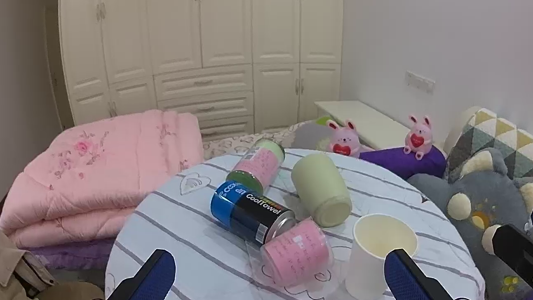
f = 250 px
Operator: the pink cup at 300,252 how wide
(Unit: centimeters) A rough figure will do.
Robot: Probably around 7 centimeters.
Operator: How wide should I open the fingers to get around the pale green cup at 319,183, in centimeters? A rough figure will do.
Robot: That'd be about 7 centimeters.
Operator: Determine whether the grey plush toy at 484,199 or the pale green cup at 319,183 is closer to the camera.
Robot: That's the pale green cup.
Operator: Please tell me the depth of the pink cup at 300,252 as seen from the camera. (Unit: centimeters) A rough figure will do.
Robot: 27 centimeters from the camera.
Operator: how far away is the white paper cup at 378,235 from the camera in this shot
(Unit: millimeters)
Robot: About 271 millimeters.
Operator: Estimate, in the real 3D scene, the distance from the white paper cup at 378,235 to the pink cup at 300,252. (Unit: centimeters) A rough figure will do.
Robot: The distance is about 9 centimeters.
